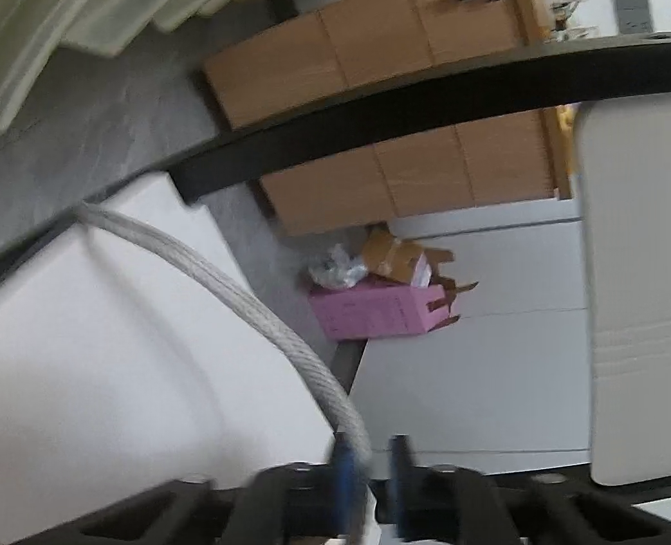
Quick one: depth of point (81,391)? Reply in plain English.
The depth of point (81,391) is 0.162 m.
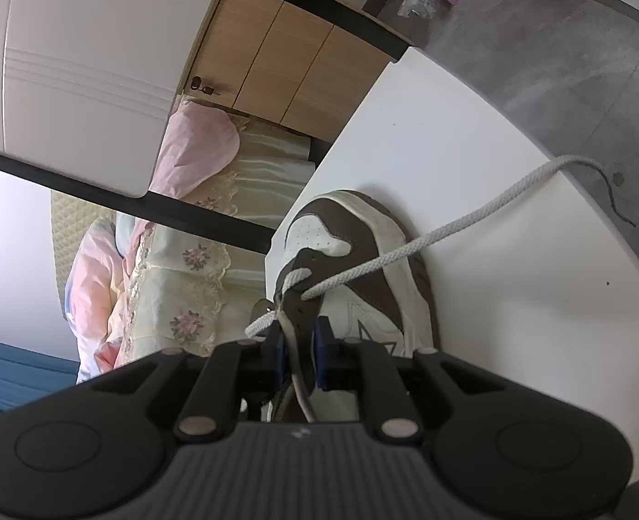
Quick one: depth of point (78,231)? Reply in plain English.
The depth of point (78,231) is 1.346 m.
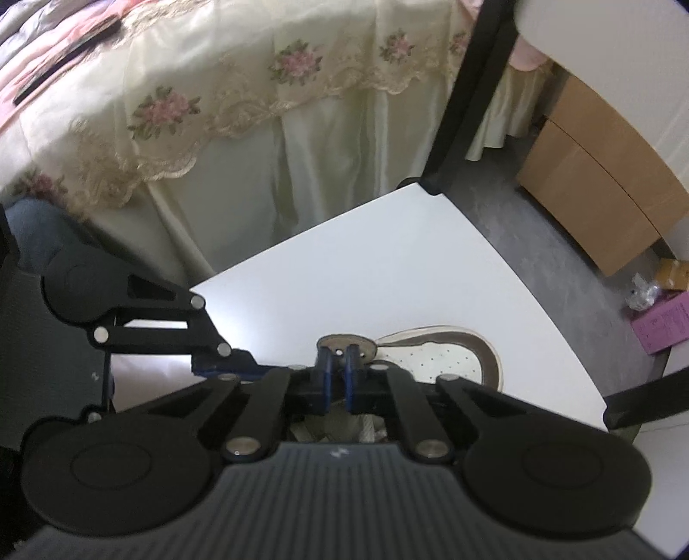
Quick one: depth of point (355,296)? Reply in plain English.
The depth of point (355,296) is 0.262 m.
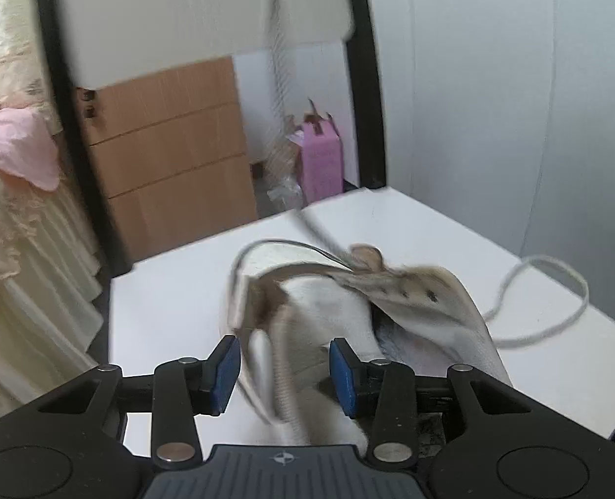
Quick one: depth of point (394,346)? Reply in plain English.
The depth of point (394,346) is 0.163 m.
